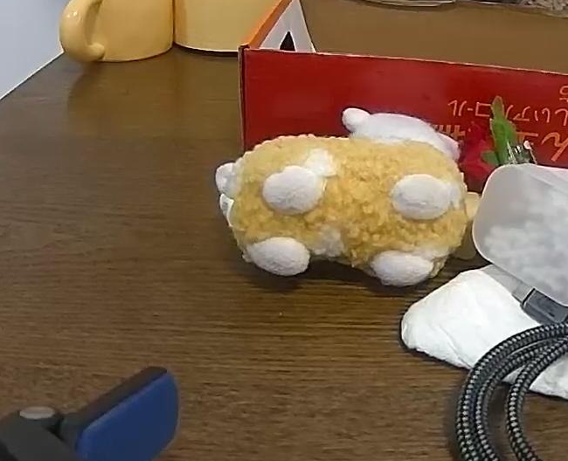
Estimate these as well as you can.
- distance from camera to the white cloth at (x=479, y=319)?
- 0.245 metres
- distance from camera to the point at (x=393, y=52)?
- 0.564 metres
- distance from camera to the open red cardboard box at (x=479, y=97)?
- 0.348 metres
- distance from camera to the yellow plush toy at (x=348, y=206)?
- 0.259 metres
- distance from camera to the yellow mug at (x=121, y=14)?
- 0.570 metres
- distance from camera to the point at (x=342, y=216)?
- 0.260 metres
